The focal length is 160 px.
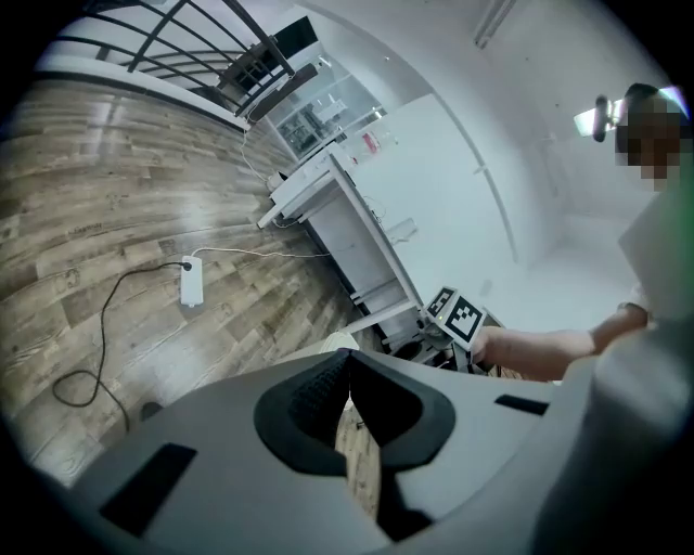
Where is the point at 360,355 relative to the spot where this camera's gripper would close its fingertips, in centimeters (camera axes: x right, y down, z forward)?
(0.0, 0.1, -1.0)

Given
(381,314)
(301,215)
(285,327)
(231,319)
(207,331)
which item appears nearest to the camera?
(207,331)

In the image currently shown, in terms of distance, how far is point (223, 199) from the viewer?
36.50 inches

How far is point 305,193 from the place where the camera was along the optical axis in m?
1.435

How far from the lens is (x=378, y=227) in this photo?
1013 mm

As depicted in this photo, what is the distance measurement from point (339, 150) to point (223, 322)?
153.8cm

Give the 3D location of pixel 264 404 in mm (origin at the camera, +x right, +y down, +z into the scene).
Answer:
(-33, 53, 51)

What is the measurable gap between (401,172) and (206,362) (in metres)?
2.038

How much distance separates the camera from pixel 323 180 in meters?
1.376

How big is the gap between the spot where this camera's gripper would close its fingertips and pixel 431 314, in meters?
0.192

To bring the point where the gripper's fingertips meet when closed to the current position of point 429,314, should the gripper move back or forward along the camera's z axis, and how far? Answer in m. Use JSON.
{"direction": "forward", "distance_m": 0.145}

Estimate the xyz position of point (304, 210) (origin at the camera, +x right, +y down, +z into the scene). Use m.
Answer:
(-0.471, -0.657, 1.693)

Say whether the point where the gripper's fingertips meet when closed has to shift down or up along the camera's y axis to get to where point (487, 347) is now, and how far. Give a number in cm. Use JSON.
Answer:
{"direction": "down", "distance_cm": 7.4}

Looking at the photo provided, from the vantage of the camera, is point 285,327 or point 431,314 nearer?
point 431,314

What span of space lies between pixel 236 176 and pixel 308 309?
4.279 ft

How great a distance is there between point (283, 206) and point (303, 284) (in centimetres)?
61.5

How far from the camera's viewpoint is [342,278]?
1.993m

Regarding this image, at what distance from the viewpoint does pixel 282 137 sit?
249.1 cm

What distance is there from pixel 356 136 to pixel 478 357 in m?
1.725

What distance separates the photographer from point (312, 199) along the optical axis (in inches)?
60.96

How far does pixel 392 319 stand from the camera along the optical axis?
6.778 feet

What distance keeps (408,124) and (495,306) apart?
2.272 m

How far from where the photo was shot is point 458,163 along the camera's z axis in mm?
1371

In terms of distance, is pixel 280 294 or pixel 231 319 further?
pixel 280 294

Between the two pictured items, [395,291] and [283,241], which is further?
[395,291]

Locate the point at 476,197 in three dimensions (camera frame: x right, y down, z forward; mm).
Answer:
(1410, -807, 1444)

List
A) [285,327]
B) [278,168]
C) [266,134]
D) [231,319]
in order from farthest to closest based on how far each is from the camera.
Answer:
[266,134] > [278,168] > [285,327] > [231,319]
